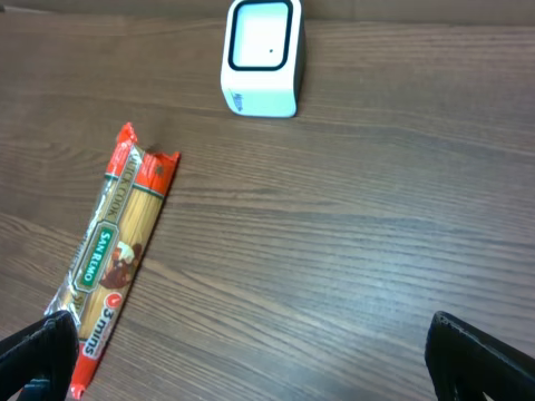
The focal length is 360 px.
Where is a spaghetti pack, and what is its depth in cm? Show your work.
Pixel: (93, 291)
Opposite edges: (78, 251), (133, 273)
Size in the image = √((133 − 78)² + (273 − 251)²) = 59 px
Physical size ≈ 6.7 cm
Distance = focal length × physical size ÷ size in the image = 360 × 6.7 ÷ 59 = 40.9 cm
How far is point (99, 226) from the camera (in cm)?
41.3
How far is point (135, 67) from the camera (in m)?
0.567
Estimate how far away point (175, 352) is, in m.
0.393
